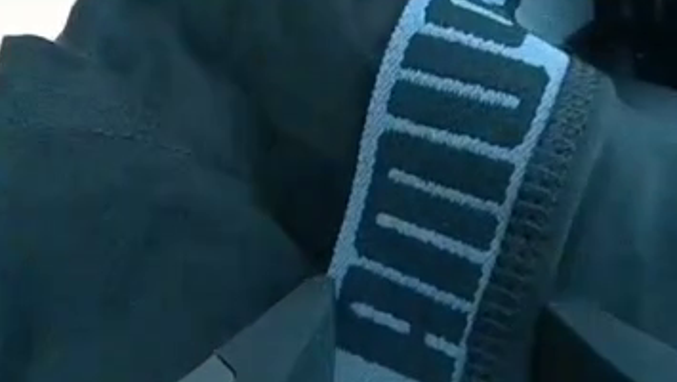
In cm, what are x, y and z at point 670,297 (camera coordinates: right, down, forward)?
(5.6, 1.8, 10.0)

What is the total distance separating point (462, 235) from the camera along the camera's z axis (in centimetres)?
9.4

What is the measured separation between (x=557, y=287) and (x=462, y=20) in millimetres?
45

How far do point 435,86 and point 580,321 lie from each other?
41 mm

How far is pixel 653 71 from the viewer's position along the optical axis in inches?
5.01

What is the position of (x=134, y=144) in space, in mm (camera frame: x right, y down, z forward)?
(-40, -9, 124)

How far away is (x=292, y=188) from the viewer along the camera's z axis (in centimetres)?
14.7

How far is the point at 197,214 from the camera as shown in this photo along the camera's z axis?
0.127m

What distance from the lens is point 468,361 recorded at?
0.093m

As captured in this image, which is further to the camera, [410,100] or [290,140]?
[290,140]

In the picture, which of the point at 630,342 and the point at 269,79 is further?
the point at 269,79

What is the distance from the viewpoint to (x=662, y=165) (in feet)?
0.347

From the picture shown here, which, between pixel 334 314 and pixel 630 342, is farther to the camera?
pixel 334 314

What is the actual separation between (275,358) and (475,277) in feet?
0.115

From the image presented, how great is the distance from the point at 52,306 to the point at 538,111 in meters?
0.094

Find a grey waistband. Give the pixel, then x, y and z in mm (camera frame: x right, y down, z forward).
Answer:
(443, 180), at (16, -2, 95)

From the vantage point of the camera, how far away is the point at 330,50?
153mm

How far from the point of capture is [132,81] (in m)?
0.150
